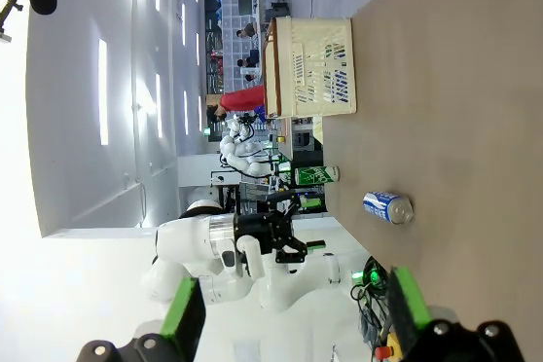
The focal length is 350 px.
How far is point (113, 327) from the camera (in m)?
1.521
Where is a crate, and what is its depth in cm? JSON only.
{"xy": [310, 51], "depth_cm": 79.7}
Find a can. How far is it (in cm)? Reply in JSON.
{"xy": [390, 206], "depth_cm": 56.4}
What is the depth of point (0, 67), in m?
1.810
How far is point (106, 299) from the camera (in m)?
1.523
